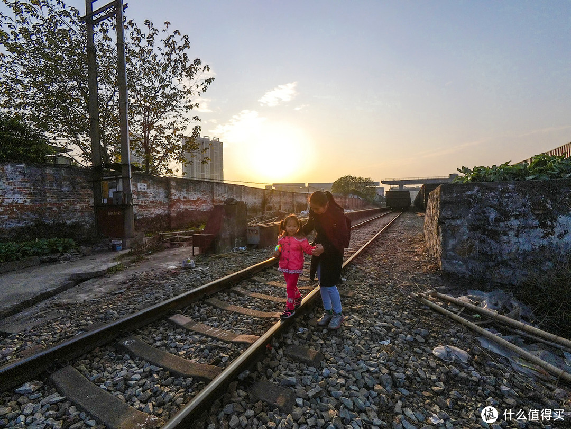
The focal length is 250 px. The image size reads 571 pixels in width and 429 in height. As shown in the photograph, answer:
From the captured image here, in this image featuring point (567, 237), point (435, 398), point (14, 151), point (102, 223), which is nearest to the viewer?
point (435, 398)

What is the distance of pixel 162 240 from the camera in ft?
30.7

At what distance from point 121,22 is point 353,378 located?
12062mm

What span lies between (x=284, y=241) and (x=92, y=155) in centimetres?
950

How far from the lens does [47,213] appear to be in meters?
8.01

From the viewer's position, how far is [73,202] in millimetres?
8680

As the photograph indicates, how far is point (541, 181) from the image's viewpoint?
349cm

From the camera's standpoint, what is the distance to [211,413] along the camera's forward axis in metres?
1.71

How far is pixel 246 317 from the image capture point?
10.1 feet

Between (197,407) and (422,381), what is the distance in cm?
173

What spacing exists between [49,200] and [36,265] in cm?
287

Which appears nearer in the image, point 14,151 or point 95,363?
point 95,363

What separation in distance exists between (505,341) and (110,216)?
1036cm

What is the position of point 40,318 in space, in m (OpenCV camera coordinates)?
(-3.22, 1.37, 3.26)

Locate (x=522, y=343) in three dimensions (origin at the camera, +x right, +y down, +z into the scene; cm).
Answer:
(237, 129, 247)

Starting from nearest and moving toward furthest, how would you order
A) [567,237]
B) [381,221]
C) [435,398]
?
[435,398]
[567,237]
[381,221]

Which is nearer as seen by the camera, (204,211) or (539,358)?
(539,358)

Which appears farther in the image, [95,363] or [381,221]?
[381,221]

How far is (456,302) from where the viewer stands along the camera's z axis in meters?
3.23

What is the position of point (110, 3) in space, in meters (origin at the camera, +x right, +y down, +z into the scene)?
(-6.15, -7.38, 8.67)

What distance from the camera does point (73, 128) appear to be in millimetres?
10945

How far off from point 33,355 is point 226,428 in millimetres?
1944

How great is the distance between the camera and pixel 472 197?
13.0 ft
